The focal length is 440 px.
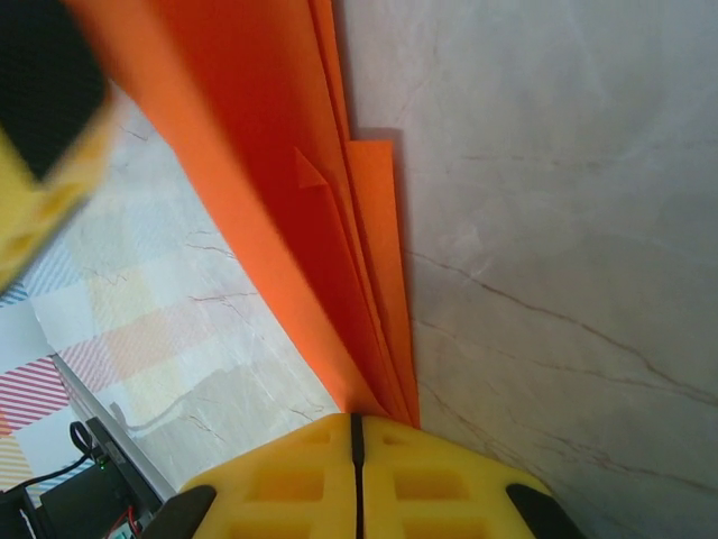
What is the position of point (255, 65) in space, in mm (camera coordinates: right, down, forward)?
(-15, -30, 65)

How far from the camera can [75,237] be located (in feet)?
0.780

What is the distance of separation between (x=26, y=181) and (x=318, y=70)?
0.155ft

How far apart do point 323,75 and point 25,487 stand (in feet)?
1.570

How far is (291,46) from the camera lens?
2.50 inches

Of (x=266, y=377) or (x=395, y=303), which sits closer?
(x=395, y=303)

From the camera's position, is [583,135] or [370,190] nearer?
[583,135]

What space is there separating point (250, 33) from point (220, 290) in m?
0.076

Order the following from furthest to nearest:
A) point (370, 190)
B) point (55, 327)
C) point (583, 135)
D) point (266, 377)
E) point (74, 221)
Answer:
1. point (55, 327)
2. point (74, 221)
3. point (266, 377)
4. point (370, 190)
5. point (583, 135)

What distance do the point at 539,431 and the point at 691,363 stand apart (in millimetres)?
23

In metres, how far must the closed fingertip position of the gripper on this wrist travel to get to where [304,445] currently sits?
0.022

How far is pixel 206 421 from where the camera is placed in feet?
0.586

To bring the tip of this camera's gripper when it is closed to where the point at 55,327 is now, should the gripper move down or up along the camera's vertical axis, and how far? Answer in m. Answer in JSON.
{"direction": "down", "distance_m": 0.024}

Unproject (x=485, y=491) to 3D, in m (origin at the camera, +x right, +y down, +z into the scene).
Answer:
(0.018, 0.030, 0.060)

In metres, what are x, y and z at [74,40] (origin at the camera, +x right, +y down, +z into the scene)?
(-0.039, -0.032, 0.061)

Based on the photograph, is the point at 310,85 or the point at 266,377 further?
the point at 266,377

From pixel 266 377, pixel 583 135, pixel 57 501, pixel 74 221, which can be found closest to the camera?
pixel 583 135

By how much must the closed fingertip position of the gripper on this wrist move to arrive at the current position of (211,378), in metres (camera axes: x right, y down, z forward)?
(-0.052, 0.003, 0.063)

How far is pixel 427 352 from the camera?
0.239 ft

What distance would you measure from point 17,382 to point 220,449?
0.601m

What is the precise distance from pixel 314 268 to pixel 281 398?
0.058 m

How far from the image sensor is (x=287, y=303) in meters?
0.085

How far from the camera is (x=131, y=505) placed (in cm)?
39.6

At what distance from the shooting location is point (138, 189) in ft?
0.469

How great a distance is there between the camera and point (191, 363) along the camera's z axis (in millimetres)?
167

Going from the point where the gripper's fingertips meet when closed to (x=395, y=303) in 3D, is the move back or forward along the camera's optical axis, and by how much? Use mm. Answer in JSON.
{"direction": "back", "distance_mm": 20}

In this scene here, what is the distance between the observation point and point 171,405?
8.36 inches
